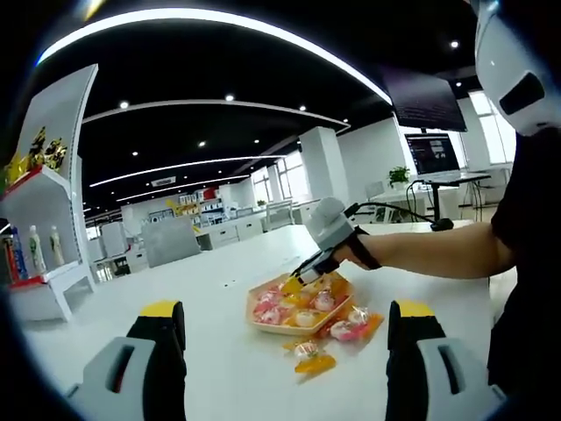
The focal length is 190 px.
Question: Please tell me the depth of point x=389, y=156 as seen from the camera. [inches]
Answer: 158.5 inches

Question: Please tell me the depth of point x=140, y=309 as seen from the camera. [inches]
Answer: 14.0 inches

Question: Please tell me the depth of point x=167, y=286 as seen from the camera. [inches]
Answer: 20.8 inches

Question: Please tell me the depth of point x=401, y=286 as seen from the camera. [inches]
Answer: 11.6 inches

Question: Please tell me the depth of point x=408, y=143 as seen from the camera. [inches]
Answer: 28.9 inches

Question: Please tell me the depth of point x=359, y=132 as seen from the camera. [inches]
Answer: 179.1 inches

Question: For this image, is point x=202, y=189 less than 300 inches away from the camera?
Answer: Yep

